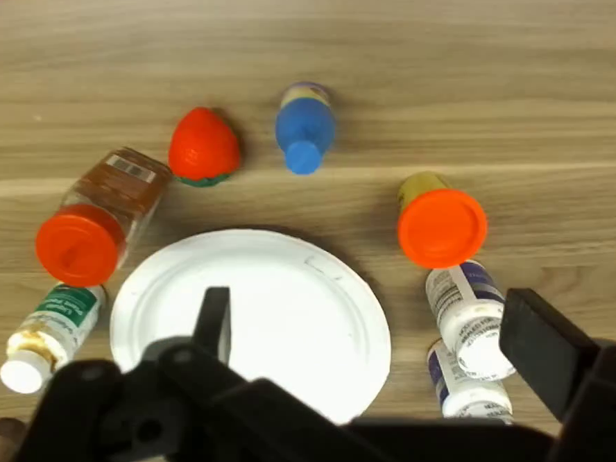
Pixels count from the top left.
Depth of pixel (x=425, y=382) from the viewer?
=> 43.4 cm
Range to pixel (x=492, y=334)?
=> 30.8 cm
Let me know the depth of pixel (x=222, y=132).
=> 30.8 cm
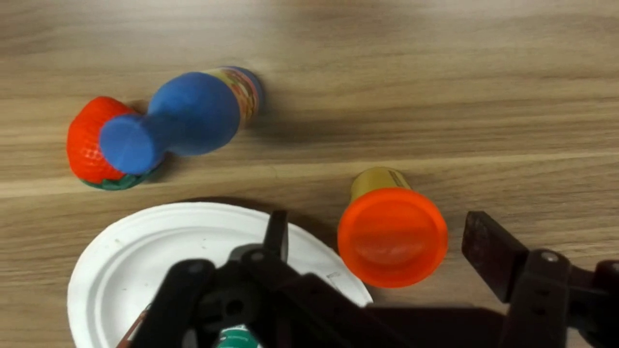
Depth of pixel (x=545, y=212) from the viewer?
=> 21.2 cm
Range to pixel (x=145, y=71)?
=> 20.1 cm
Let me know the depth of pixel (x=68, y=84).
=> 20.7 cm
